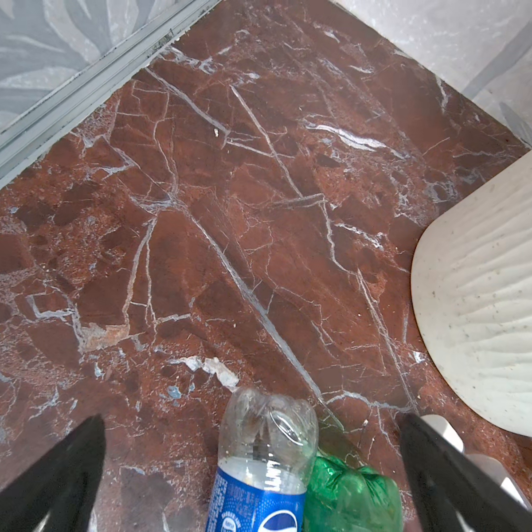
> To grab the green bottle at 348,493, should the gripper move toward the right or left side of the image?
right
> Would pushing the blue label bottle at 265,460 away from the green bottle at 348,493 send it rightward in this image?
no
